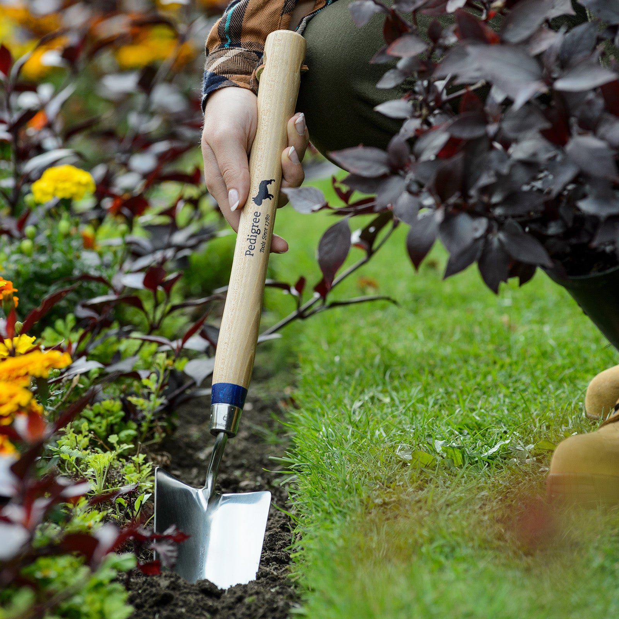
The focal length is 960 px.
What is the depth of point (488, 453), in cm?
71.6
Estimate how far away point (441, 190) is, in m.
0.56
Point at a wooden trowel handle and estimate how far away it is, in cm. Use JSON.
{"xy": [257, 222], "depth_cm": 73.4}
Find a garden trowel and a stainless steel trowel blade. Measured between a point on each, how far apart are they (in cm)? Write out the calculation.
Garden trowel: pixel (237, 342), depth ≈ 72.5 cm
Stainless steel trowel blade: pixel (213, 530), depth ≈ 70.9 cm
Gap across the image ≈ 13.9 cm
Depth gap = 72.5 − 70.9 = 1.6 cm
Straight-line distance = √(gap across the image² + depth gap²) = √(13.9² + 1.6²) = 14.0 cm
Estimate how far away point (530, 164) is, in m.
0.57
